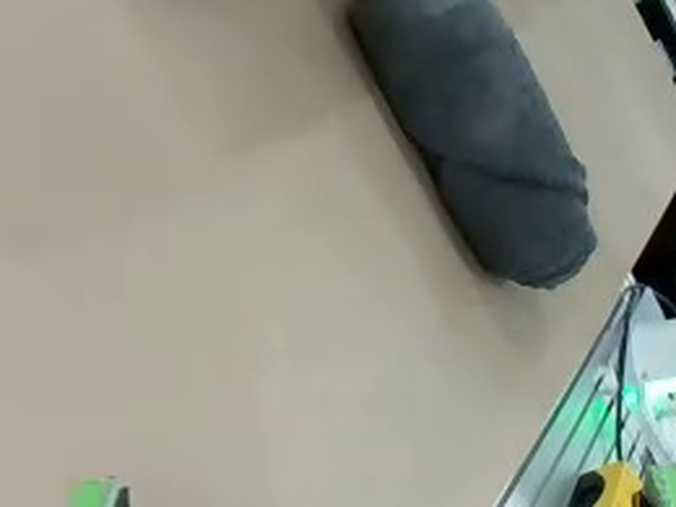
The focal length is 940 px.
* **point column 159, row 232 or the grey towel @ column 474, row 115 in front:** Point column 159, row 232
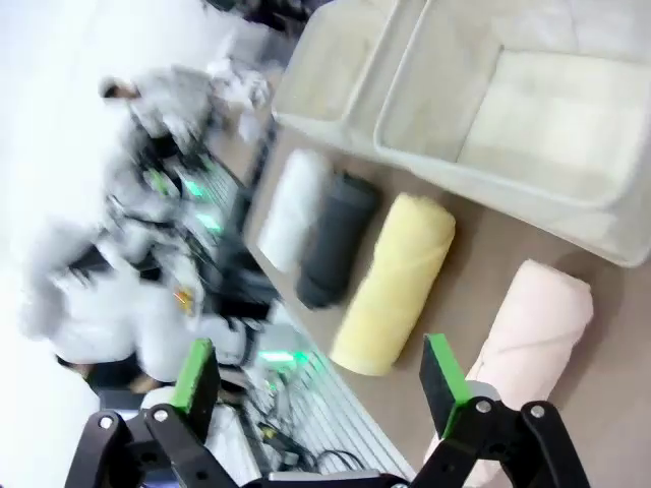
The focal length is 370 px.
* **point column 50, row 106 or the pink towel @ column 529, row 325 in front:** The pink towel @ column 529, row 325
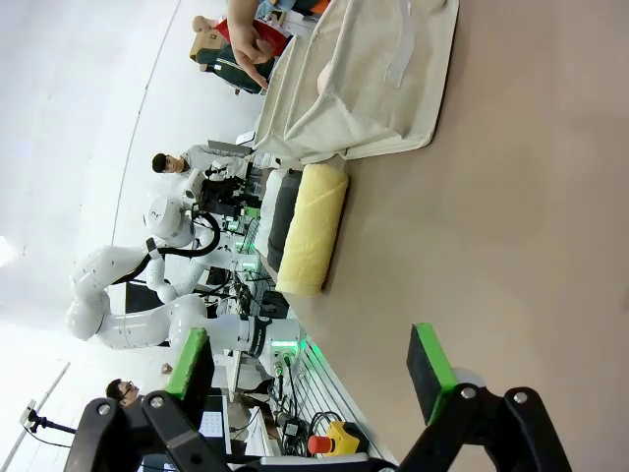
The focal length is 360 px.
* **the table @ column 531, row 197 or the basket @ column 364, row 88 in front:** The table
